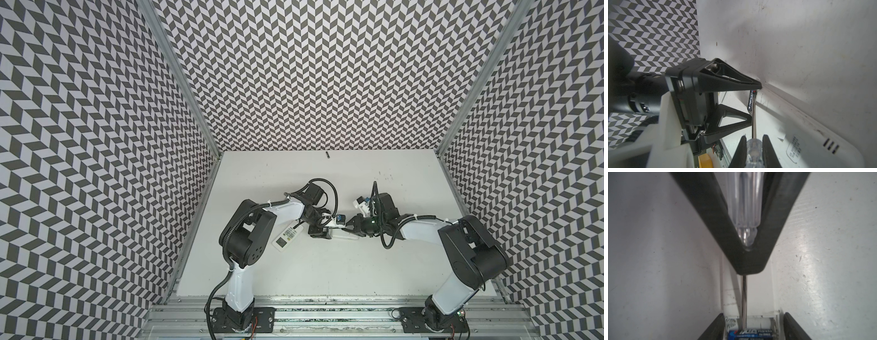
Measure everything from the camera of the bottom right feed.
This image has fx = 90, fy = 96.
tool-frame up/down offset to the battery at (749, 334) = 0.2cm down
gripper lateral delta to the battery at (749, 334) = 0.2cm to the left
